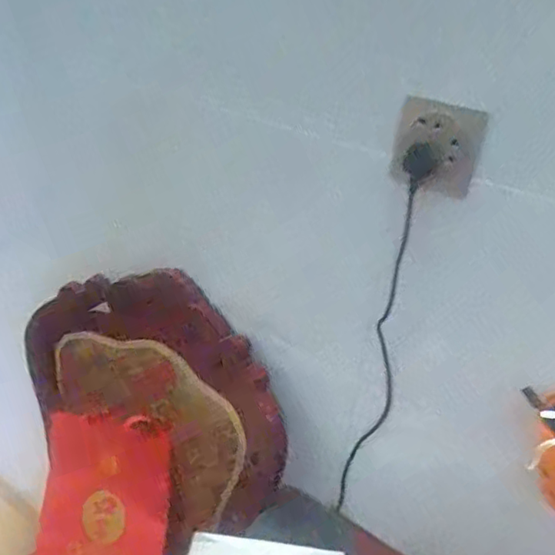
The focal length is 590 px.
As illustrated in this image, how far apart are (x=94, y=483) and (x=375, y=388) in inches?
19.38

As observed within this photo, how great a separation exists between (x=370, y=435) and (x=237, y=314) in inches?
10.50

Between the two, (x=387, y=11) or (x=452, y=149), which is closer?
(x=387, y=11)

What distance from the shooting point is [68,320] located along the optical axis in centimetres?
78.1

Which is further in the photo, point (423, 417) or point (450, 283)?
point (423, 417)

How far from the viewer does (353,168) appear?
66.7 centimetres

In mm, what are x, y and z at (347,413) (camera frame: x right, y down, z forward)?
(101, 199, 857)

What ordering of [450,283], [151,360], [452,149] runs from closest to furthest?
[452,149]
[450,283]
[151,360]

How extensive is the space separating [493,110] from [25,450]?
74.4 centimetres

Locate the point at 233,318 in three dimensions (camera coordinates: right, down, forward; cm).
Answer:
(-5.9, 5.5, 78.3)

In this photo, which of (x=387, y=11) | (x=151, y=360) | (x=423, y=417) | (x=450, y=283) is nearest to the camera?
(x=387, y=11)

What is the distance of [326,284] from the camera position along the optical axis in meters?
0.785

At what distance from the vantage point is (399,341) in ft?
2.555

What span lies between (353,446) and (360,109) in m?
0.496

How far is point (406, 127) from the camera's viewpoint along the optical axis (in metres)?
0.650

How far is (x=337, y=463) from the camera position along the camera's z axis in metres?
0.879

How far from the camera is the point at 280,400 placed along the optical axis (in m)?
0.867

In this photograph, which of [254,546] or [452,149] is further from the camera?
[254,546]

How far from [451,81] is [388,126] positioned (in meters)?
0.081

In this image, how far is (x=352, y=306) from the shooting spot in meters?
0.801

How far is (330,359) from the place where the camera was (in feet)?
2.758

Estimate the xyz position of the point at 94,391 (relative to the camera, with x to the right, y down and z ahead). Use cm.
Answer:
(-27.7, 17.3, 89.2)

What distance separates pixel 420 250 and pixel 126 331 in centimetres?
41.1
